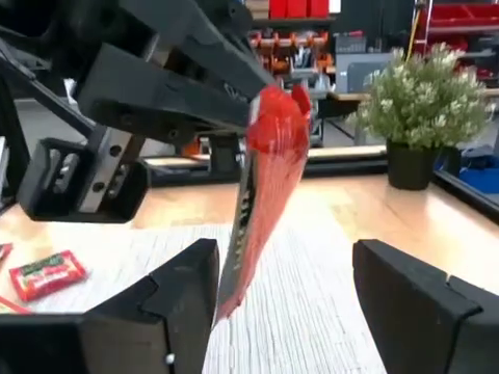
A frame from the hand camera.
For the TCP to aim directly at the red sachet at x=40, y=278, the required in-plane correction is 23.6 cm left and 15.8 cm down.
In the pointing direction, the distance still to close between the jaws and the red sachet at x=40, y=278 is 19.9 cm.
